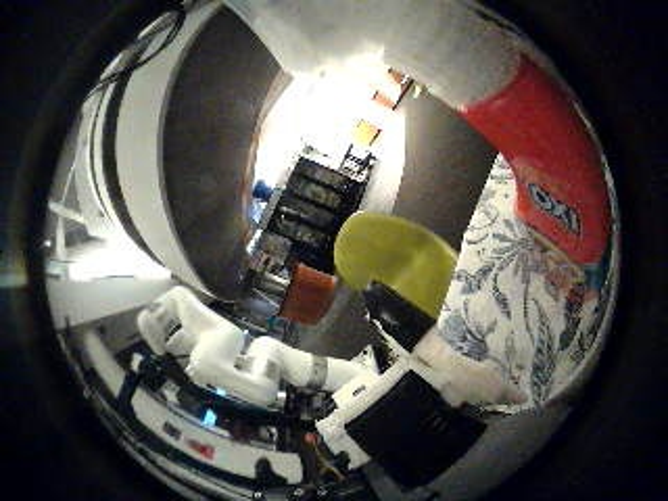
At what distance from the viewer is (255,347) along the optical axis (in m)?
0.321

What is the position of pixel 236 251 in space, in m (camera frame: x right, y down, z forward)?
(-2.373, 0.099, 3.536)

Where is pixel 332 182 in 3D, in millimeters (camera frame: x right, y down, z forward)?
(-10, -1540, 3601)

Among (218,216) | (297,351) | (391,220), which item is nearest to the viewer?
(297,351)

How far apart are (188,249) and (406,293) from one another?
272.6 cm

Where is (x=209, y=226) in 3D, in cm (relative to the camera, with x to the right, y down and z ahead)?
(-200.7, -34.2, 215.4)

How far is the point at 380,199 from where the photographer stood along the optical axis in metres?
2.682

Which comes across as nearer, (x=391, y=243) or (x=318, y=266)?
(x=391, y=243)

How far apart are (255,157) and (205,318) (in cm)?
313.2

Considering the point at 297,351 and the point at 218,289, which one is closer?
the point at 297,351

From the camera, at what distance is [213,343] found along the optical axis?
0.242 m

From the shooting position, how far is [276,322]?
4.842m

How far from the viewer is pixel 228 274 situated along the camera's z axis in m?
3.474

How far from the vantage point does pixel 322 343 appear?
8.421ft

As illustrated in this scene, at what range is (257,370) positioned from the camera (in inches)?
10.17

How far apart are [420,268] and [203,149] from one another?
2363 millimetres

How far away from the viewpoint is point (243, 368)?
0.839 ft

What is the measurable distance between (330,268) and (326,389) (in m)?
3.348

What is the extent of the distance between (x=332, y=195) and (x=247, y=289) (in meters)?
4.137

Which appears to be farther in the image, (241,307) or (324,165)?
(241,307)

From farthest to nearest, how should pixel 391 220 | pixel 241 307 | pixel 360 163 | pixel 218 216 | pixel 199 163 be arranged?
pixel 241 307, pixel 360 163, pixel 218 216, pixel 199 163, pixel 391 220

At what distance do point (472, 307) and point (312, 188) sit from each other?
3.796 meters

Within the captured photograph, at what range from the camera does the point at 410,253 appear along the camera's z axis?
0.740 m
